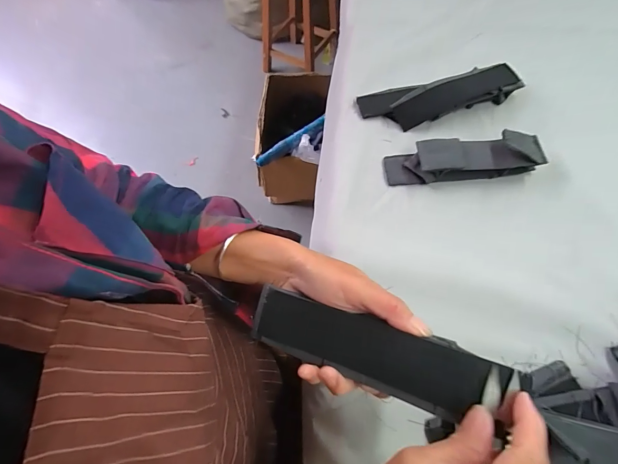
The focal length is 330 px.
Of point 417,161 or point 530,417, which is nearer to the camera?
point 530,417

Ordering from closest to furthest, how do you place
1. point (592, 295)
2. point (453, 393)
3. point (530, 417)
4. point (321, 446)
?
point (530, 417)
point (453, 393)
point (321, 446)
point (592, 295)

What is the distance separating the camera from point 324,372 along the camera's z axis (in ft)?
0.78

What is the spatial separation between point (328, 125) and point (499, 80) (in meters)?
0.25

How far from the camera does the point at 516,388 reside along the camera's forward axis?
0.21 metres

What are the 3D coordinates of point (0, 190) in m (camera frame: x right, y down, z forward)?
(-0.158, -0.021, 0.167)

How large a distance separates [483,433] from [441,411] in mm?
27

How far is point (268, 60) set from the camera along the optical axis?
155.9cm

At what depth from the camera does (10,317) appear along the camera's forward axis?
0.451 ft

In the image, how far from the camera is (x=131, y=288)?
17.8 centimetres

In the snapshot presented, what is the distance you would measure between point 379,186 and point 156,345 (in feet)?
1.07

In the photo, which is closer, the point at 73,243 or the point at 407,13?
the point at 73,243

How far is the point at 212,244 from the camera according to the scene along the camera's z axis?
0.30 m

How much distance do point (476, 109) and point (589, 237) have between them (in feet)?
0.74

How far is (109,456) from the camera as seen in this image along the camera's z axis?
0.516 feet

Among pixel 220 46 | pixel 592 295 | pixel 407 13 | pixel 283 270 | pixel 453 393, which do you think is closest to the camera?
pixel 453 393

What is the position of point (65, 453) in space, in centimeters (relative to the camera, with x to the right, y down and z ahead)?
(-10.8, 9.8, 14.4)

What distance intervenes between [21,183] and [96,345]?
0.308ft

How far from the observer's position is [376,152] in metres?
0.46

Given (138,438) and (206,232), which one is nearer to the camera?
(138,438)

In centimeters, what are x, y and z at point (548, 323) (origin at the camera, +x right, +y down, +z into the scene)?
(24.9, 9.5, 35.4)

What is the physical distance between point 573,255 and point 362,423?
297 millimetres

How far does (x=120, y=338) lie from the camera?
0.586ft
